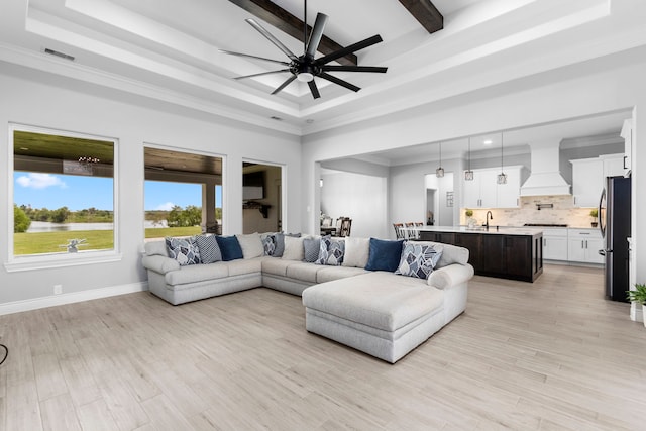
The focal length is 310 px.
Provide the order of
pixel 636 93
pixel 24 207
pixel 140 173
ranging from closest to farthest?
pixel 636 93 < pixel 24 207 < pixel 140 173

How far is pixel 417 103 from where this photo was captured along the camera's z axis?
486cm

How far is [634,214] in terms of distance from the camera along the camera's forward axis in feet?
11.7

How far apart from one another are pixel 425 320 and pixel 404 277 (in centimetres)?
76

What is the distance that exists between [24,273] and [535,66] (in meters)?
6.77

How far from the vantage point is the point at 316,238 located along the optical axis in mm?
5184

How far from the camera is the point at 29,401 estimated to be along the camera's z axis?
6.78 ft

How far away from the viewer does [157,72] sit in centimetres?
414

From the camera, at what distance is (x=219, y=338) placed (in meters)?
3.07

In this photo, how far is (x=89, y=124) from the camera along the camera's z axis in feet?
14.6

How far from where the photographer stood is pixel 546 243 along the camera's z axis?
7.43 metres

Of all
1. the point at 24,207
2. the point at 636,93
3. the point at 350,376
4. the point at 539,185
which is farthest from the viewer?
the point at 539,185

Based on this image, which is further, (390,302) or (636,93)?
(636,93)

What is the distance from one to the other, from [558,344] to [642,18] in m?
3.23

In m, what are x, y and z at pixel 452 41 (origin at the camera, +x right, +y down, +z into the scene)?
(1.50, -2.00, 3.63)

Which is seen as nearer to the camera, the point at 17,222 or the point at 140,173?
the point at 17,222

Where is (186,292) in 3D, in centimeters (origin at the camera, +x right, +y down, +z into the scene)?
(-182, 102, 418)

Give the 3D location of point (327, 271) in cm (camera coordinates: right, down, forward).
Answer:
(6, 76, 429)

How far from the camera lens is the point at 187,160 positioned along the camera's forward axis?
18.9ft

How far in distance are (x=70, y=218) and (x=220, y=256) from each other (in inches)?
84.5

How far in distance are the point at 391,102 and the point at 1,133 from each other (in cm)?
525

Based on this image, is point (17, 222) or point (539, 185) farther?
point (539, 185)

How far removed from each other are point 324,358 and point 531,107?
13.3 ft
